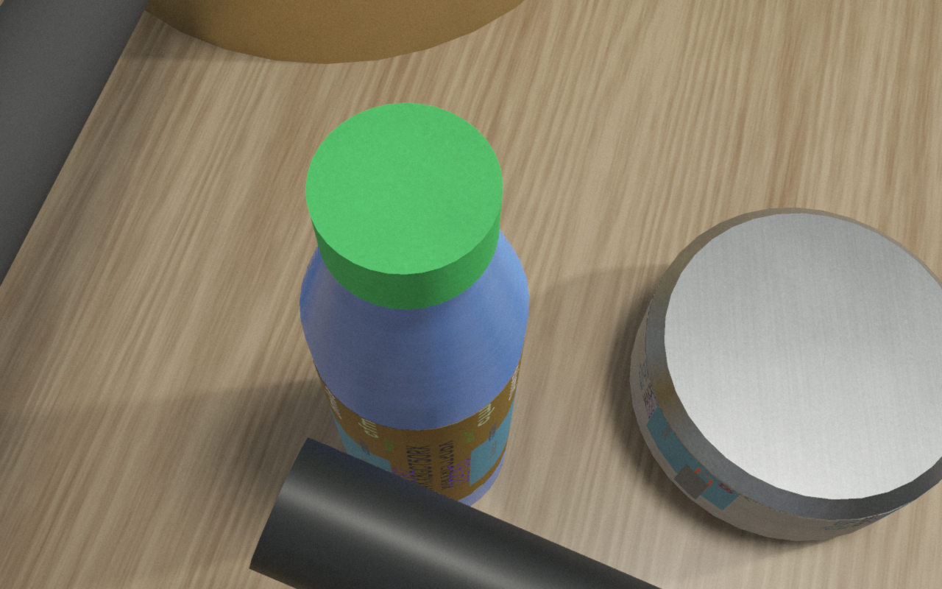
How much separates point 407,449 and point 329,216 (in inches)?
2.85

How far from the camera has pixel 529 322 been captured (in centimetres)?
29.7

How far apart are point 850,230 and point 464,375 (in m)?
0.139

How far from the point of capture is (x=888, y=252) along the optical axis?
0.268 metres

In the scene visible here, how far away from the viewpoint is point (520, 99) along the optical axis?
0.329m

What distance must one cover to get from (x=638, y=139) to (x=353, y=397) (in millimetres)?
168

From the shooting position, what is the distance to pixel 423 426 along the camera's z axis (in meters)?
0.196

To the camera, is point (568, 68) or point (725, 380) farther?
point (568, 68)

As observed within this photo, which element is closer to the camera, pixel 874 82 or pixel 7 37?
pixel 7 37

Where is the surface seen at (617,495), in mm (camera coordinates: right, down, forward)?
(40, 54, 276)

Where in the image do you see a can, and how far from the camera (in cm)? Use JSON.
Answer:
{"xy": [793, 374], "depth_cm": 25.4}

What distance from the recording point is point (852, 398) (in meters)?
0.252

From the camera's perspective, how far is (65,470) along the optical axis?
0.277 meters

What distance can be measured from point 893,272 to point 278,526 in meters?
0.186

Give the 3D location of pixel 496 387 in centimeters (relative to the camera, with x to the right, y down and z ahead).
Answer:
(0.5, 1.8, 19.5)

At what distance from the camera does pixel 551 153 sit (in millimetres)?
320

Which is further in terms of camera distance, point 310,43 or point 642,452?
point 310,43

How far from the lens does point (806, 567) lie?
26.9 centimetres
